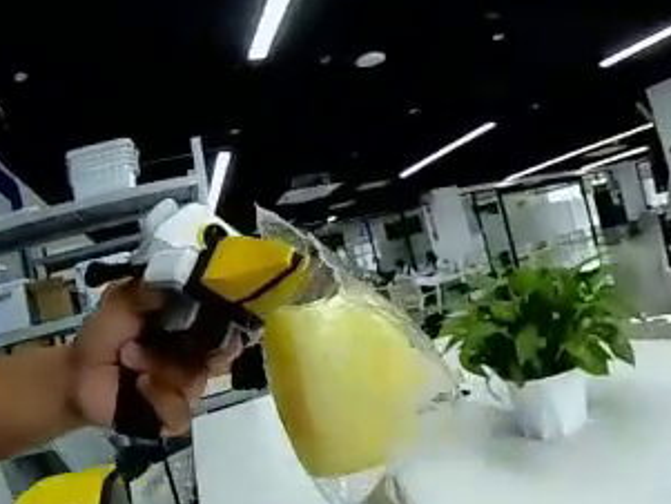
how far away is the surface at (297, 186) from the surface at (531, 351)
Use metres. Number only.
5.328
Find the potted plant and give the pixel.
(540, 340)
